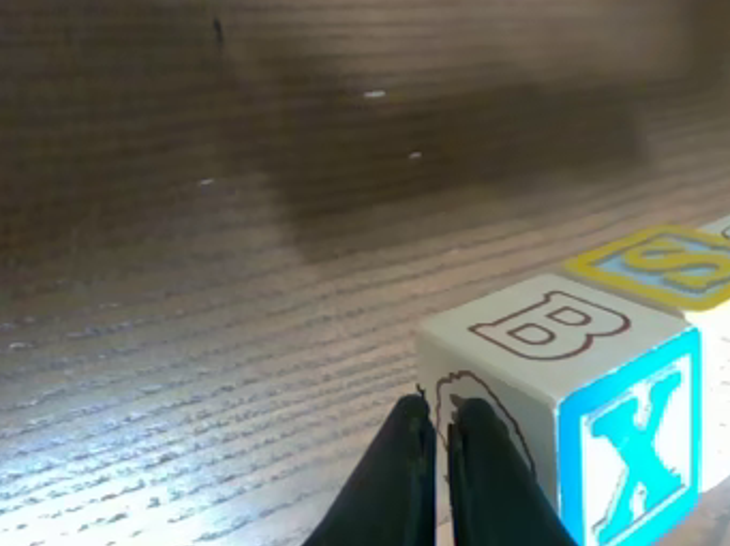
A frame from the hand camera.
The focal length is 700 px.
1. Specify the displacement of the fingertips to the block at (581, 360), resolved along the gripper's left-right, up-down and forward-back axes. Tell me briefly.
That's 1.8 centimetres right, 1.3 centimetres up and 0.0 centimetres back.
